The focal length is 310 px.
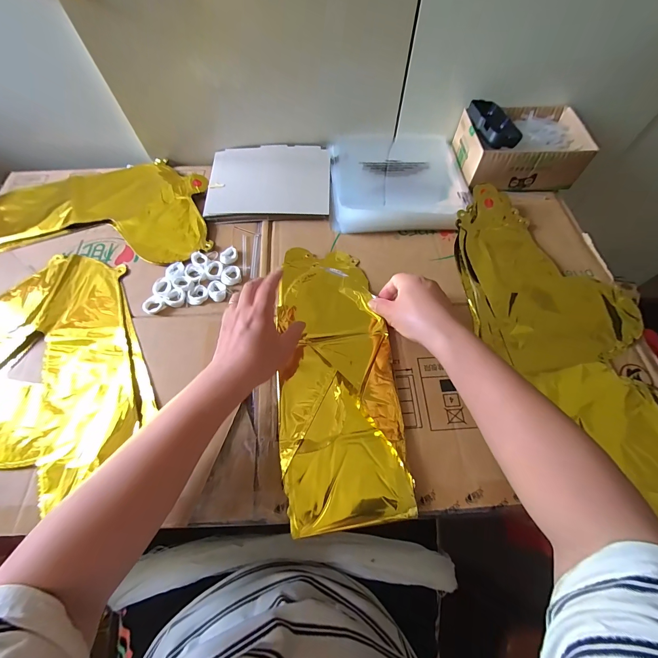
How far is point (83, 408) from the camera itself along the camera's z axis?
36.7 cm

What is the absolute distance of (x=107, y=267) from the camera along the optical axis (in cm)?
46.4

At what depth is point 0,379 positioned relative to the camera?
391 millimetres

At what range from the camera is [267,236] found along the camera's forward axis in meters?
0.494

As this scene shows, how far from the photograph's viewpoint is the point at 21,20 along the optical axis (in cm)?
70.4

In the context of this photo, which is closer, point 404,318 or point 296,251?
point 404,318

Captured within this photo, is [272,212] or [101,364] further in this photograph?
[272,212]

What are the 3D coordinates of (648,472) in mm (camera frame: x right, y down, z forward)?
(361, 162, 345)

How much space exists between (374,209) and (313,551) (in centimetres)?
53.6

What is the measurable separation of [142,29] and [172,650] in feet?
2.857

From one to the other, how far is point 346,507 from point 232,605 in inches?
7.92

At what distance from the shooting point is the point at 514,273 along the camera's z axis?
442 millimetres

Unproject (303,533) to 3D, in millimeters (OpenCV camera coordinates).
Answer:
(-26, 210, 313)

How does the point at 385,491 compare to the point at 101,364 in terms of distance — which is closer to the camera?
the point at 385,491

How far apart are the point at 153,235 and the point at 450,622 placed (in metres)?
0.792

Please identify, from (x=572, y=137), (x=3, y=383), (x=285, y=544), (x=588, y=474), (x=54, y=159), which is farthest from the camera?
(x=54, y=159)

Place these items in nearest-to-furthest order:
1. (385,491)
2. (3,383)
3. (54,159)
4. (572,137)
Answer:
(385,491)
(3,383)
(572,137)
(54,159)

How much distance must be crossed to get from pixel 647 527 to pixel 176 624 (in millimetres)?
497

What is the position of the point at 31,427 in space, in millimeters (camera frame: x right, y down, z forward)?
(-347, 115, 356)

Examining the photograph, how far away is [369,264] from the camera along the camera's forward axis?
0.466 metres

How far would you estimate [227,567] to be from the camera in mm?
432

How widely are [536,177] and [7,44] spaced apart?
1.196 meters

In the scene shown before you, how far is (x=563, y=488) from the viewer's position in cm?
23.7
